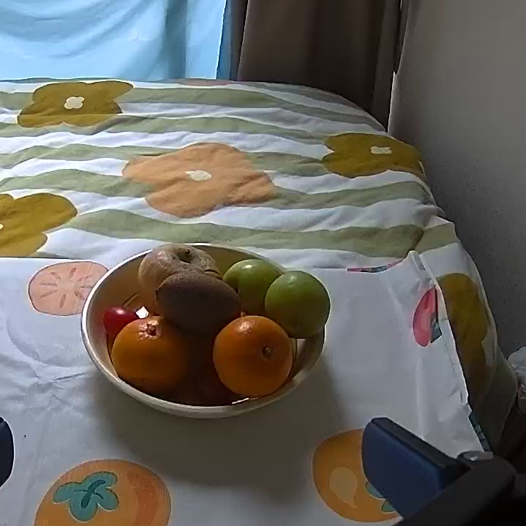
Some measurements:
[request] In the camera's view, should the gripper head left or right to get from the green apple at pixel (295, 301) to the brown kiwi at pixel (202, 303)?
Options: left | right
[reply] left
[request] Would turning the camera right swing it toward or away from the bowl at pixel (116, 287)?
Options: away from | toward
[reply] away from
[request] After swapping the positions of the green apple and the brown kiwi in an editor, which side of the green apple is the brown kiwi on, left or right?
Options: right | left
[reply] right
